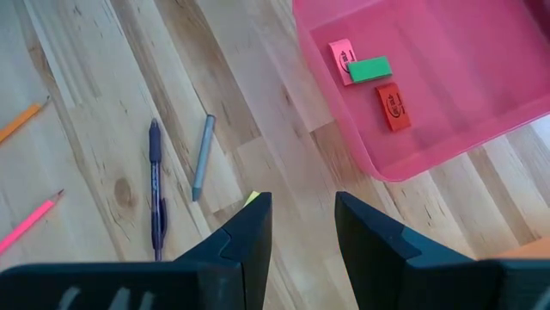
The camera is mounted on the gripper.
For the slowest grab of the green eraser at (371, 69), should the gripper parked at the right or left edge of the picture be used? left
Would someone who claims the green eraser at (371, 69) lies right of the image centre be mistaken? no
